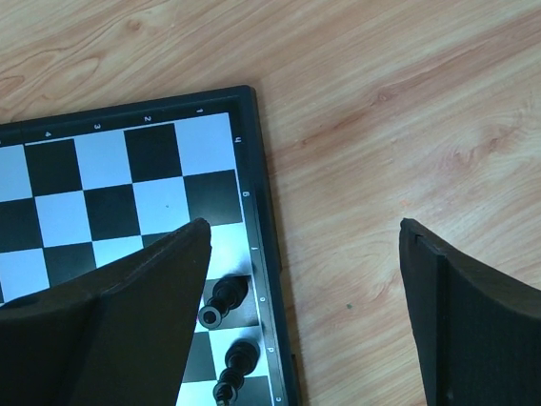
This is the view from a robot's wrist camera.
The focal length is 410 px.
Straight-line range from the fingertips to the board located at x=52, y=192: 18.5cm.
